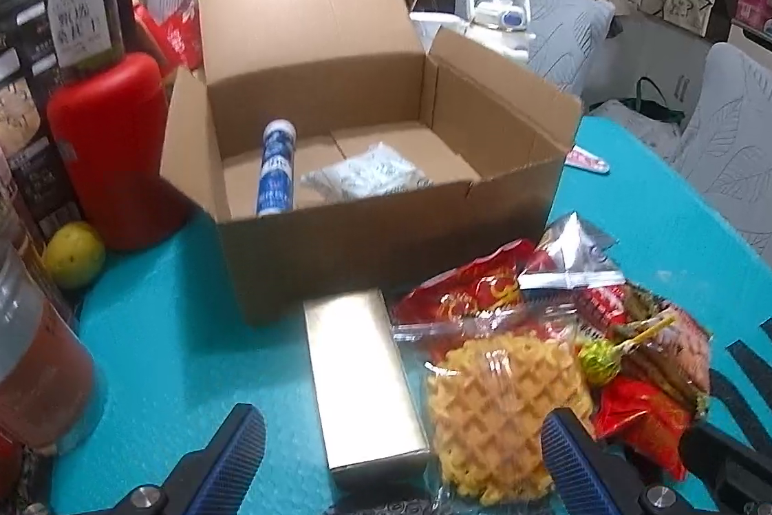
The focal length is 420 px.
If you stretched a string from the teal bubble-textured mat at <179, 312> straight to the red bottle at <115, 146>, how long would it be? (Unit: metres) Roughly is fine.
Estimated: 0.13 metres.
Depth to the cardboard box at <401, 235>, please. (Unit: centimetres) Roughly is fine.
Maybe 25 centimetres.
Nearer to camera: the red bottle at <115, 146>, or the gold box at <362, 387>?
It's the gold box.
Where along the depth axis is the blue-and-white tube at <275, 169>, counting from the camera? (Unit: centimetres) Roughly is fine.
33 centimetres from the camera.
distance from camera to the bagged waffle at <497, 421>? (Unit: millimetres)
Roughly 187 millimetres from the viewpoint.
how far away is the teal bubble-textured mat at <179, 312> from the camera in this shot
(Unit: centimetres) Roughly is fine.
Roughly 27 centimetres from the viewpoint.
